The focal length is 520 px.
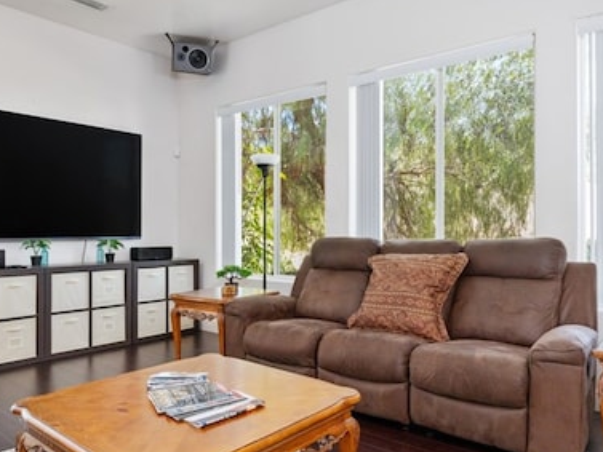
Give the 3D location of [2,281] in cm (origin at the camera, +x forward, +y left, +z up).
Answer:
(396, 227, -43)

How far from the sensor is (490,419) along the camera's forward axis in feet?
7.67

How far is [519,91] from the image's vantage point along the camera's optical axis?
11.3 ft

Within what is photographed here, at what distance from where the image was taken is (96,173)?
4.93 metres

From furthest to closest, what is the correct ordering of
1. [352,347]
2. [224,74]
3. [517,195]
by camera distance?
1. [224,74]
2. [517,195]
3. [352,347]

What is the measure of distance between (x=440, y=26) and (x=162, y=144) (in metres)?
3.18

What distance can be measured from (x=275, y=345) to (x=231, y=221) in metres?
2.44

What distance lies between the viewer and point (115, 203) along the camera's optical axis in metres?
5.10

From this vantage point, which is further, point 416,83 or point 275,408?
point 416,83

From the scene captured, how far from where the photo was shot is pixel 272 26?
4.78 metres

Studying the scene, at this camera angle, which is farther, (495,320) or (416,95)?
(416,95)

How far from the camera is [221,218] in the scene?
5.36m

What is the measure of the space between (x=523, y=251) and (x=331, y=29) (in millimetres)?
2525

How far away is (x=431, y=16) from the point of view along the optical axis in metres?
3.73

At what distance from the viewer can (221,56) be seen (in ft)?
17.3

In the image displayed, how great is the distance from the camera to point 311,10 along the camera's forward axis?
4433mm

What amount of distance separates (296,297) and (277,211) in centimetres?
140

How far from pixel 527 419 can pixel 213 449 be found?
4.88ft

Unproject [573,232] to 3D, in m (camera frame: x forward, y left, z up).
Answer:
(3.11, -1.65, -0.04)

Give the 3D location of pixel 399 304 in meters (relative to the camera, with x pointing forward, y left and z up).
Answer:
(2.96, -0.56, -0.45)

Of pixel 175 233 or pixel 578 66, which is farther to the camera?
pixel 175 233

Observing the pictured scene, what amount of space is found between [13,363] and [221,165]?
2570 millimetres

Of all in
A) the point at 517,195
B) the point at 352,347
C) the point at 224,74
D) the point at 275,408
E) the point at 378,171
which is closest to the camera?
the point at 275,408
